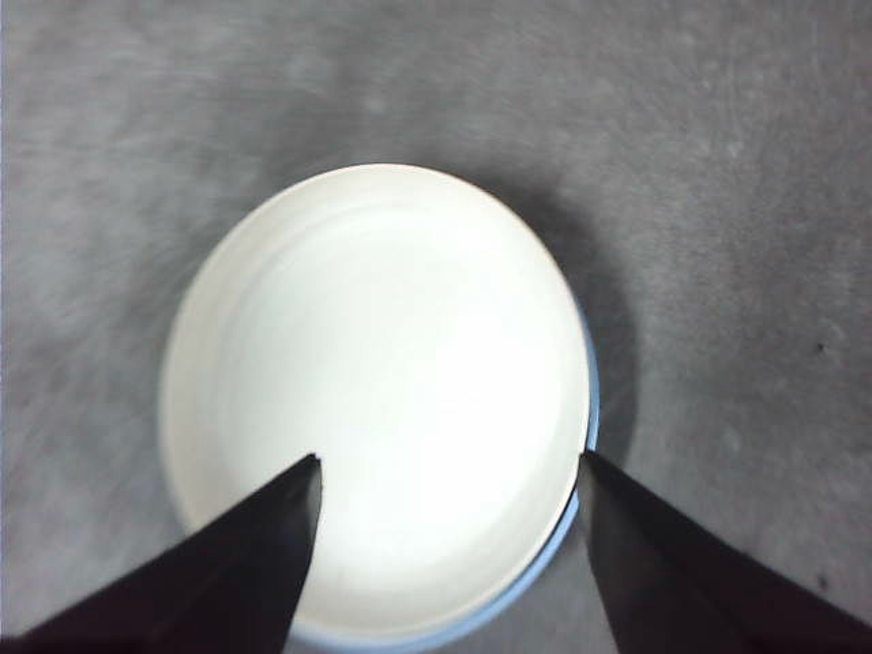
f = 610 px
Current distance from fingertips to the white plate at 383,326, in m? approximately 0.175 metres
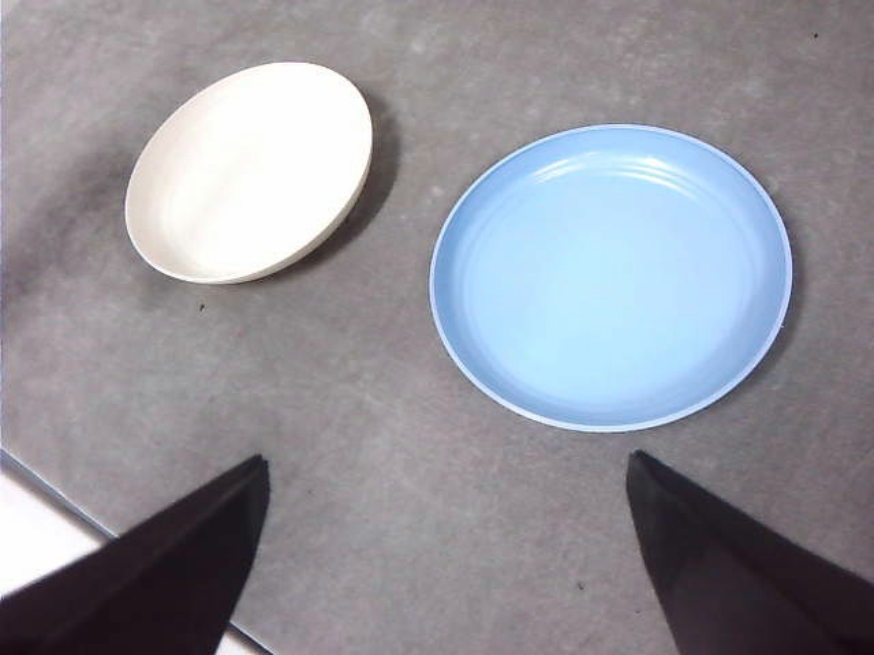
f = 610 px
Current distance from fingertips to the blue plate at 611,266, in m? approximately 0.277 metres
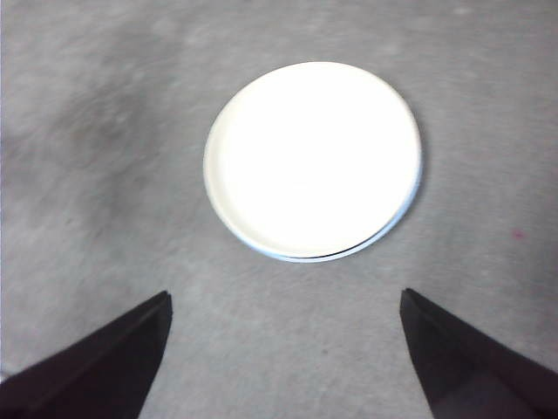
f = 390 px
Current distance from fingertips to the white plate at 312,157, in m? approximately 0.297 metres
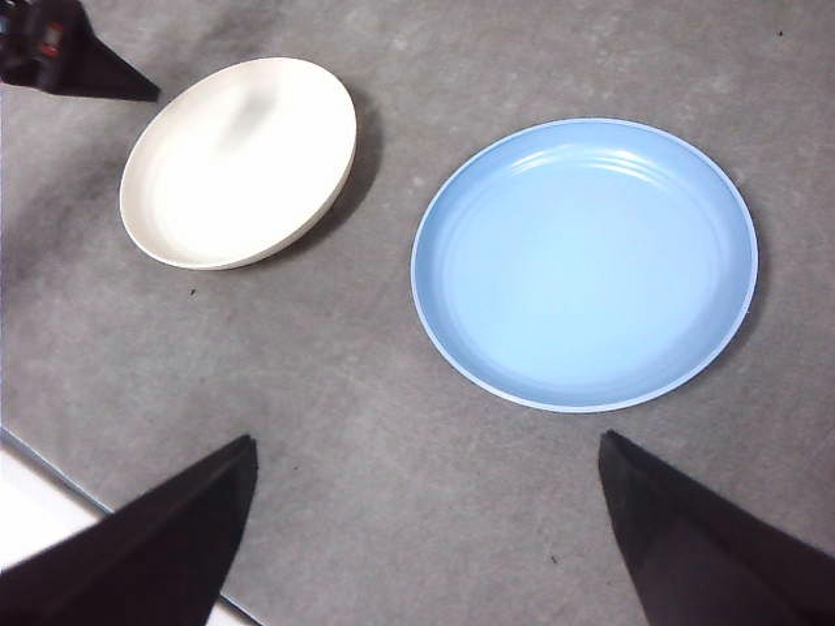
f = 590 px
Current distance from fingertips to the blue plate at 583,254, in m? approximately 0.276 metres
